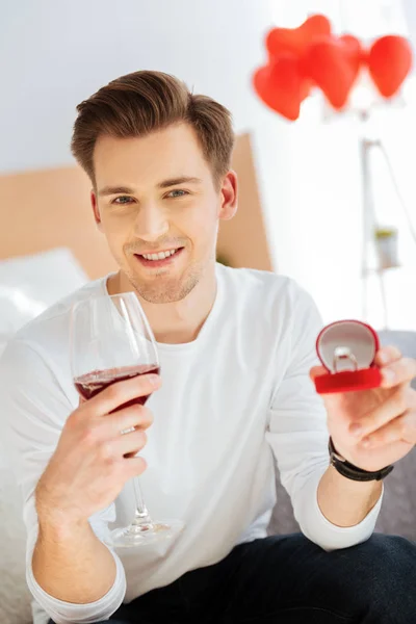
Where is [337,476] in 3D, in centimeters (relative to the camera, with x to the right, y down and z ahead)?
(18, 22, 102)

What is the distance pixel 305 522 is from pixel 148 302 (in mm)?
433

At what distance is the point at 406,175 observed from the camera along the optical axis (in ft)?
11.4

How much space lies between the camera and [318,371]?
2.63ft

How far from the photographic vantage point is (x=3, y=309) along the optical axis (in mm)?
1693

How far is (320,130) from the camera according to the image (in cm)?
347

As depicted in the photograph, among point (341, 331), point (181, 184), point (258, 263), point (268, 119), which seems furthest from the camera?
point (268, 119)

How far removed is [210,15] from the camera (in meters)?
2.97

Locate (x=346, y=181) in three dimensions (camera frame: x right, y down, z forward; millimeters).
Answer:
(646, -607, 3508)

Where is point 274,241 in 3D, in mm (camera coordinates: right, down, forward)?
(282, -300, 3225)

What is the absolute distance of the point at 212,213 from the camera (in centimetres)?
131

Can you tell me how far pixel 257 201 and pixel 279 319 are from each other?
1.54 metres

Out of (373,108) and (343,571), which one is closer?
(343,571)

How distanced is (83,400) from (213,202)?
54 cm

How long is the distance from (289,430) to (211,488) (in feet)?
0.52

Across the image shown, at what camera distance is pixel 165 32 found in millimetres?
2779

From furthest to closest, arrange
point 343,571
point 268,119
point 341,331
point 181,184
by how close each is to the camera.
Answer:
point 268,119
point 181,184
point 343,571
point 341,331

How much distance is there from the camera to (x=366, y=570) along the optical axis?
1.04m

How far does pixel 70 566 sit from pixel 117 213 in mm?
549

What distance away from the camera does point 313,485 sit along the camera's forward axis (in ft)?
3.66

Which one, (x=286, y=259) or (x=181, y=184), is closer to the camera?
(x=181, y=184)

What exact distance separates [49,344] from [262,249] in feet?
5.45

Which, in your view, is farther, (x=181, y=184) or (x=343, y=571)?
(x=181, y=184)
